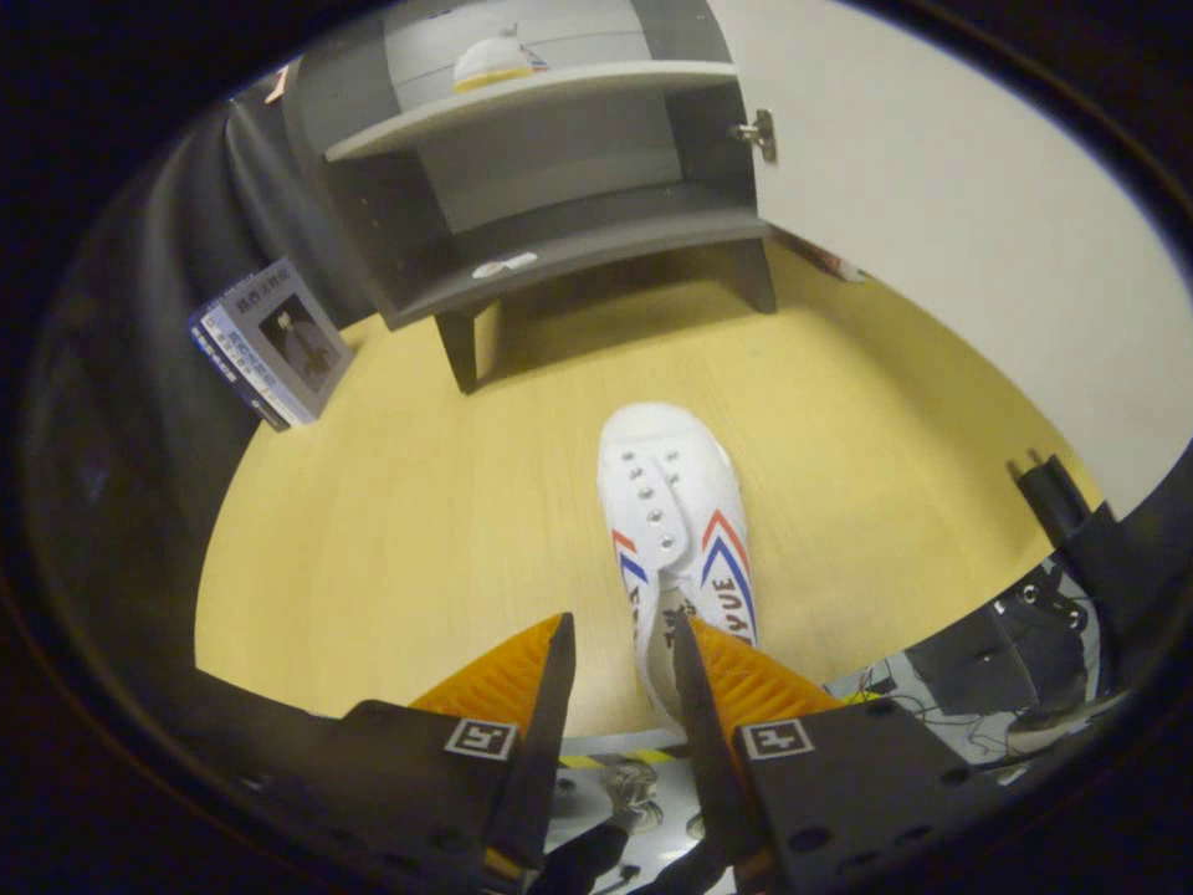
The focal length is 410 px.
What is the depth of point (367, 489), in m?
0.34
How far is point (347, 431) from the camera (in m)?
0.39
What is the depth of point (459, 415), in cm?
37.0
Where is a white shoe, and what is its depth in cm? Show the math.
Location: (667, 476)
Edge pixels: (621, 572), (745, 544)
Apparent span = √((745 - 621)² + (572 - 544)²) = 127 px
Actual span ≈ 6.7 cm
Distance = focal length · actual span / apparent span = 410 · 6.7 / 127 = 21.6 cm
